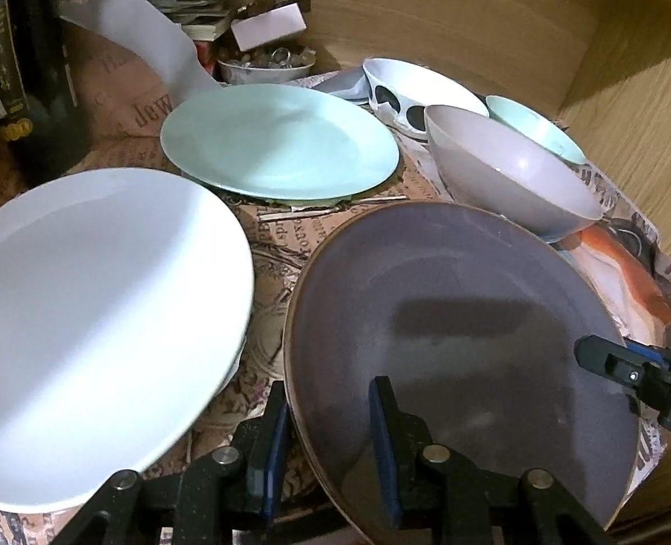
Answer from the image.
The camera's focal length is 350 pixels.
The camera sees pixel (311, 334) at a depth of 13.0 centimeters.
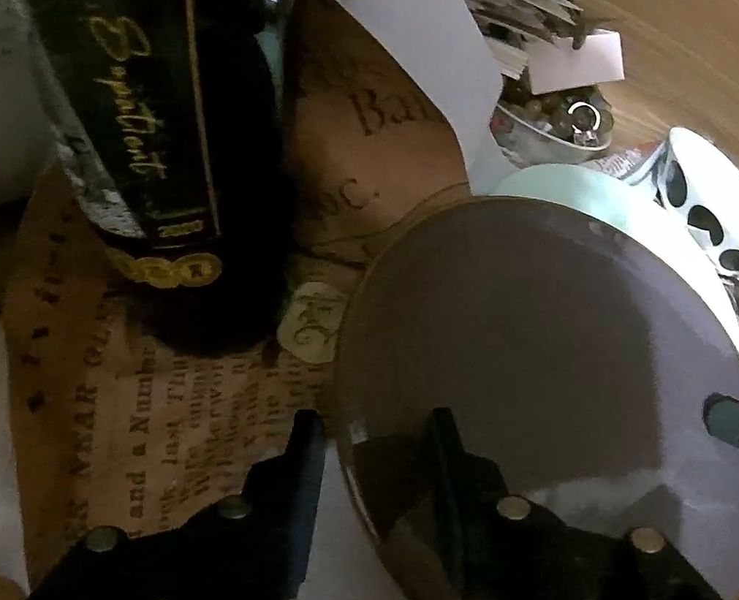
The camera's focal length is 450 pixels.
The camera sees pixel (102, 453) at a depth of 14.0 centimeters.
